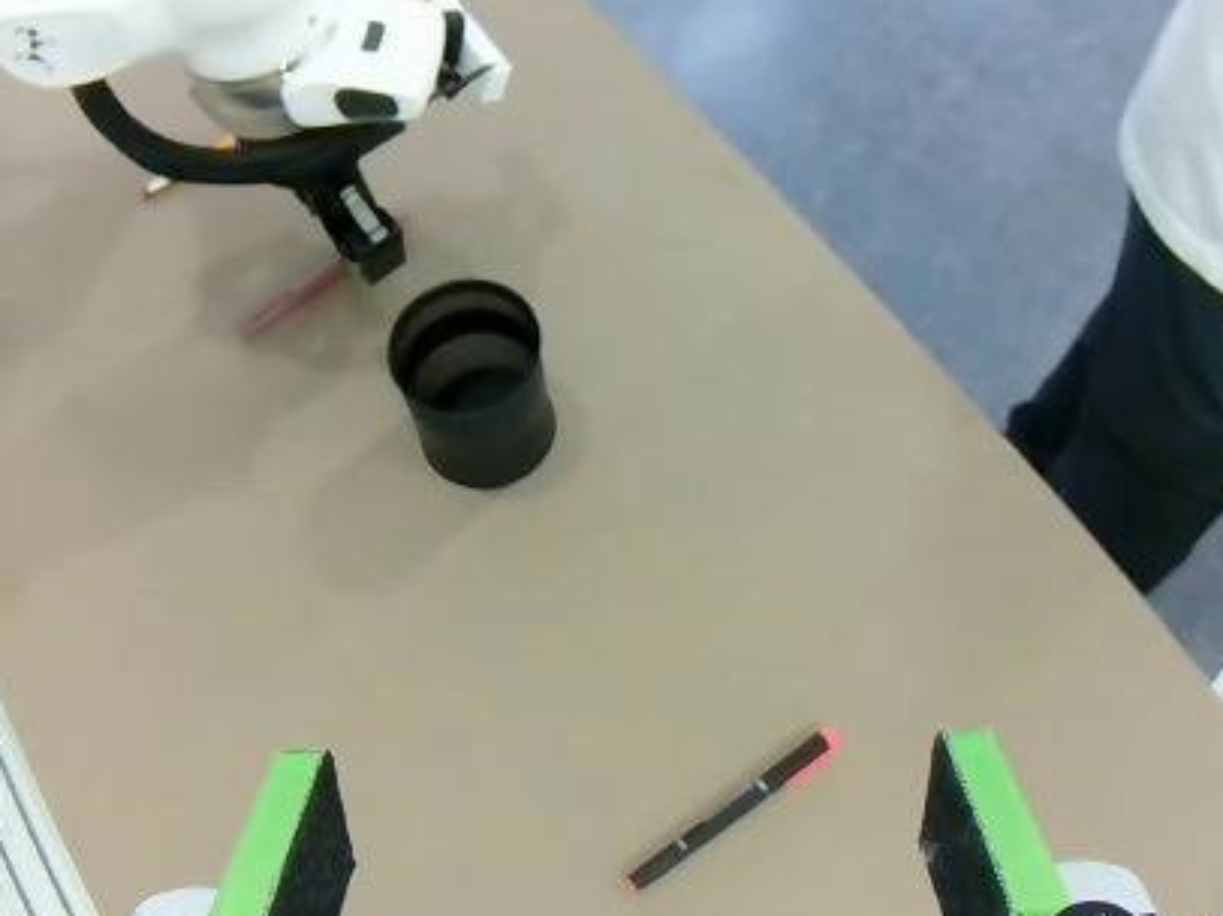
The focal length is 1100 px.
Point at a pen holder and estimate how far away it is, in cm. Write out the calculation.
Pixel: (468, 341)
Opposite edges: (454, 285), (487, 487)
Span in pixels = sqrt((487 - 454)**2 + (487 - 285)**2) = 205 px
Real span ~ 11.8 cm
Depth = focal length * real span / span in pixels = 1100 * 11.8 / 205 = 63.3 cm
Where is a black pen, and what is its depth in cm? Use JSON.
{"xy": [820, 745], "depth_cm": 56.2}
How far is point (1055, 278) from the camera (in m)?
1.795
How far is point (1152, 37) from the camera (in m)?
2.052
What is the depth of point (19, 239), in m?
0.730
